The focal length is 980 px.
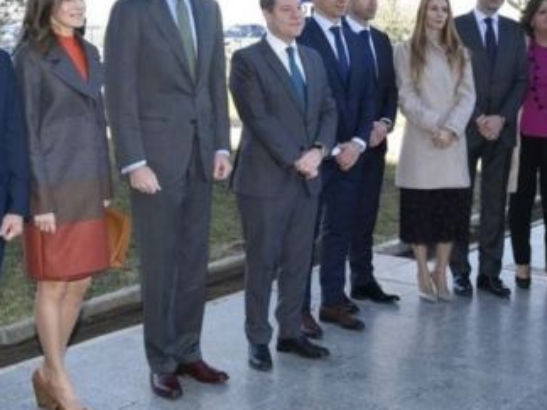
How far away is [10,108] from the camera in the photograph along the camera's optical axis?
12.3 feet

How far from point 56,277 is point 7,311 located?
231 centimetres

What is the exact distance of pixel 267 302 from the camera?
4.98 m

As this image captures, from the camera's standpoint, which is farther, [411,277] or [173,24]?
[411,277]

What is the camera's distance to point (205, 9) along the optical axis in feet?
14.8

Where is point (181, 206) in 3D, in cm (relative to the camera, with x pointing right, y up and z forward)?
(-43, -1, 450)

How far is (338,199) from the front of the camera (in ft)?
19.1

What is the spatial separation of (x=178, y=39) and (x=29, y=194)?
102 centimetres

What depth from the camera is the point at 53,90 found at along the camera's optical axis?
3871 millimetres

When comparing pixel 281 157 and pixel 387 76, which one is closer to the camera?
pixel 281 157

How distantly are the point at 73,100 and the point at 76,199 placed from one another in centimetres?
40

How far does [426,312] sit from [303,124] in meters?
1.73

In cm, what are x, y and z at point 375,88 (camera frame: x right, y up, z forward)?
(61, 70, 589)

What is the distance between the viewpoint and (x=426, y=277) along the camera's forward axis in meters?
6.35

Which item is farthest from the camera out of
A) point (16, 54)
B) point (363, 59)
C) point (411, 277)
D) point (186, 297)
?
point (411, 277)

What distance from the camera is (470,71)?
6.07 m

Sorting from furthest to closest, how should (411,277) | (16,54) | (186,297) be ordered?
(411,277) > (186,297) > (16,54)

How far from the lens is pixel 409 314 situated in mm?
6011

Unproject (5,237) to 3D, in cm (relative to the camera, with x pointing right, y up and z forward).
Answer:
(-104, -13, 376)

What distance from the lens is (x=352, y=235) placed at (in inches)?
238

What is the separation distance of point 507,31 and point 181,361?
3.13 m

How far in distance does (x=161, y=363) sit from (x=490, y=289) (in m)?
2.81

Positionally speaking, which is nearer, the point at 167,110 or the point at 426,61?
the point at 167,110
